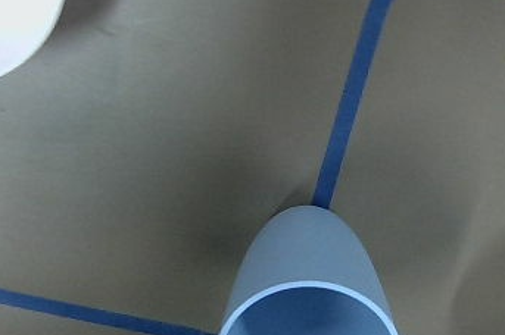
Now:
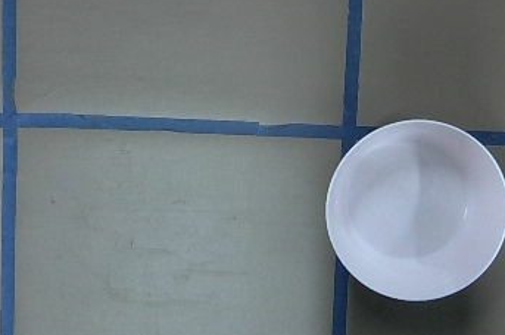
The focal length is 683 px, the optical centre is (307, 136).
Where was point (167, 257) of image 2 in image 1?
out of view
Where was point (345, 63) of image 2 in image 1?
out of view
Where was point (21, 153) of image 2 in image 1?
out of view
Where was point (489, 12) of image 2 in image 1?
out of view
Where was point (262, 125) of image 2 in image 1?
out of view
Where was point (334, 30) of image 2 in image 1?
out of view
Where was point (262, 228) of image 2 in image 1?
out of view
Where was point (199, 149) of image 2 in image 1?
out of view
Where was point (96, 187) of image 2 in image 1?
out of view
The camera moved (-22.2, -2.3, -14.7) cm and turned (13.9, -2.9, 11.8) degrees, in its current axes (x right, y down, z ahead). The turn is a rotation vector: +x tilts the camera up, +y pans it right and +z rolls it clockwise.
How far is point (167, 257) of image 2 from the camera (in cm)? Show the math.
Same point in image 1: out of view, so can't triangulate
Depth ≈ 49.3 cm
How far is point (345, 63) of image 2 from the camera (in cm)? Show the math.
Same point in image 1: out of view, so can't triangulate
Depth ≈ 48.3 cm
